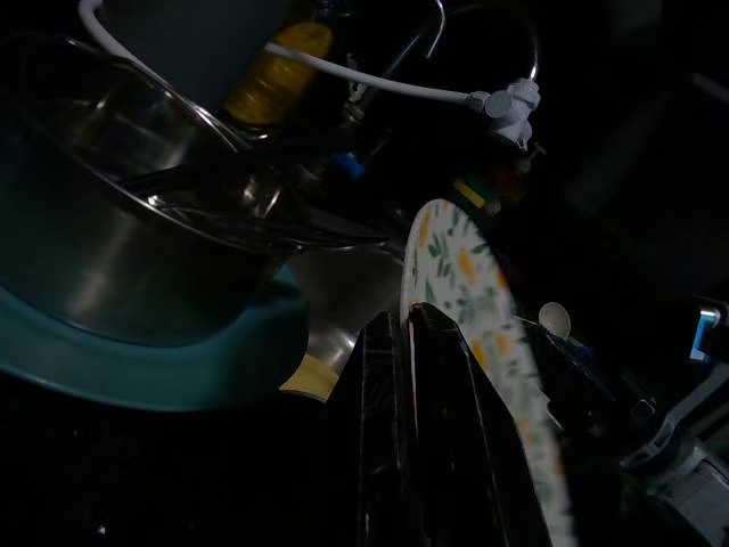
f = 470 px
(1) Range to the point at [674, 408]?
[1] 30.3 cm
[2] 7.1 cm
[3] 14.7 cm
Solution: 1
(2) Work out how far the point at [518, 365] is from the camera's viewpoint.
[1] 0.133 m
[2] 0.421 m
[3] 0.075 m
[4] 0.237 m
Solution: 4
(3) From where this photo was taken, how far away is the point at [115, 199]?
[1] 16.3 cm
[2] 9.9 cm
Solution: 1
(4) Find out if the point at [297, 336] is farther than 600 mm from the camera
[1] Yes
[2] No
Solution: 2
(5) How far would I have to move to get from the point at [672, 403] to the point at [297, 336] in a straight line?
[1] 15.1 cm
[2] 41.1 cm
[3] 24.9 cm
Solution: 3
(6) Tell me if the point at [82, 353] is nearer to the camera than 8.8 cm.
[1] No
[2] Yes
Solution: 1
